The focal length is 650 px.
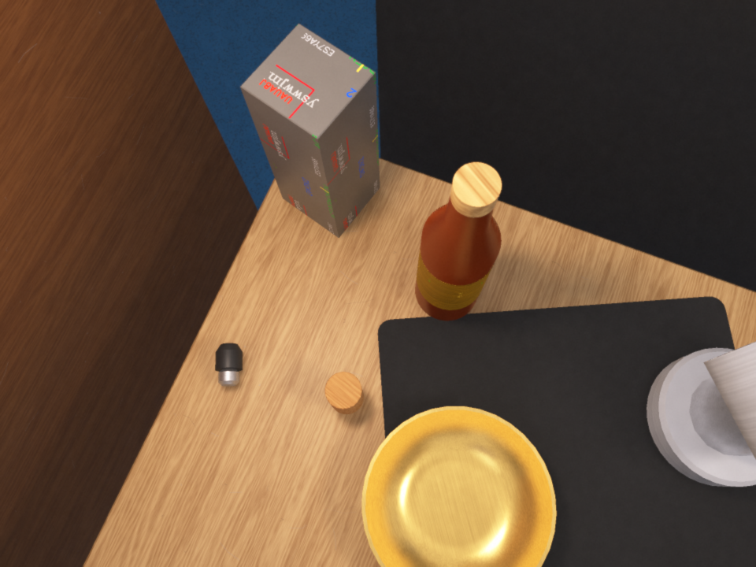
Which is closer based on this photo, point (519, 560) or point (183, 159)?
point (519, 560)

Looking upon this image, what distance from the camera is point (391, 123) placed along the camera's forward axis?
1067mm

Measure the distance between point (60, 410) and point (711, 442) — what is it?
62.0cm

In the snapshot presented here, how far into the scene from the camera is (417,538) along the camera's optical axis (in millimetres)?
552

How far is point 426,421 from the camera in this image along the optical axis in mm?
558

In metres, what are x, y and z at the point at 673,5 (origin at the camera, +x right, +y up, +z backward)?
(0.293, 0.275, -0.644)

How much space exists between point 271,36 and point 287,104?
4.772 ft

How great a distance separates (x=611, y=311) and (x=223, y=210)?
53.0 cm

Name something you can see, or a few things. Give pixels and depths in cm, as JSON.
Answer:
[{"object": "cylinder", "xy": [344, 392], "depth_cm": 54.9}, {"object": "box", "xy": [317, 127], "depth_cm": 45.6}]

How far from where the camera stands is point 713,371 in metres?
0.466

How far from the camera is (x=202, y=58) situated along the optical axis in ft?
5.811

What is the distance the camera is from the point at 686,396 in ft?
1.812

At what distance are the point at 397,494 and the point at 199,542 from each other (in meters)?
0.176

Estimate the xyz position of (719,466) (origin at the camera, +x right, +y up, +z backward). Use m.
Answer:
(0.281, -0.151, -0.535)

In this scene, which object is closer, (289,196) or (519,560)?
(519,560)

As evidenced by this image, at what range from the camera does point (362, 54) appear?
5.792ft

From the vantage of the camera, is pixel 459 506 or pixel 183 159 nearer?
pixel 459 506

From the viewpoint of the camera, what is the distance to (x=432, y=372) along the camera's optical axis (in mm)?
598
